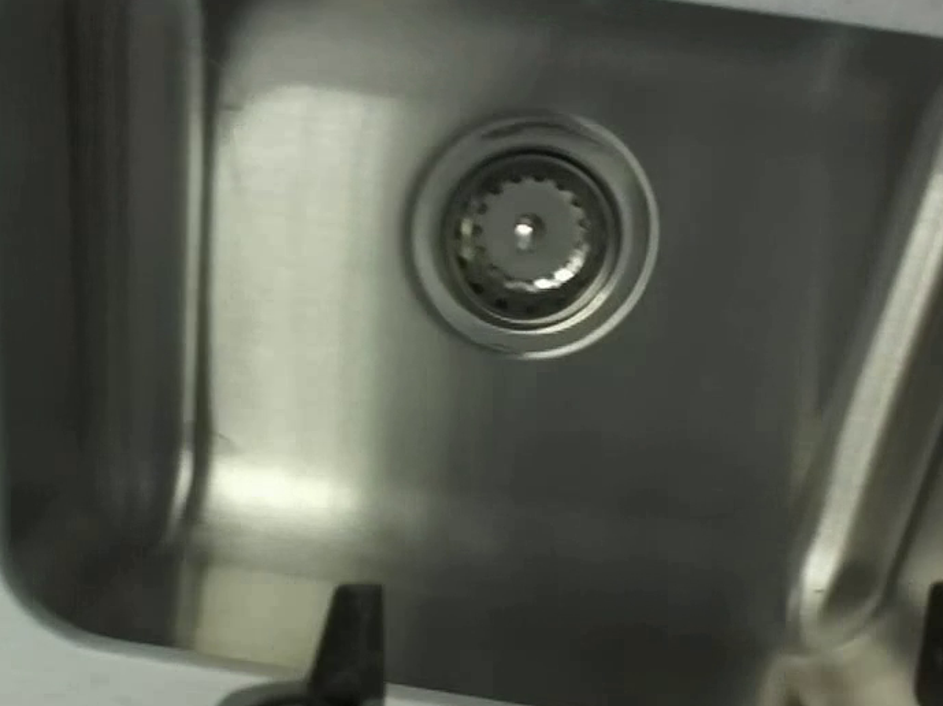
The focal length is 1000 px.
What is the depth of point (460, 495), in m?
0.534
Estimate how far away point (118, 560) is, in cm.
49.3
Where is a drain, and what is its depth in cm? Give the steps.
Position in the image: (531, 207)
Edges: (412, 236), (654, 236)
Size in pixels = 654 - 412 = 242 px
Physical size ≈ 11.7 cm
Distance = focal length · physical size / size in pixels = 1000 · 11.7 / 242 = 48.3 cm
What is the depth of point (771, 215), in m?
0.469
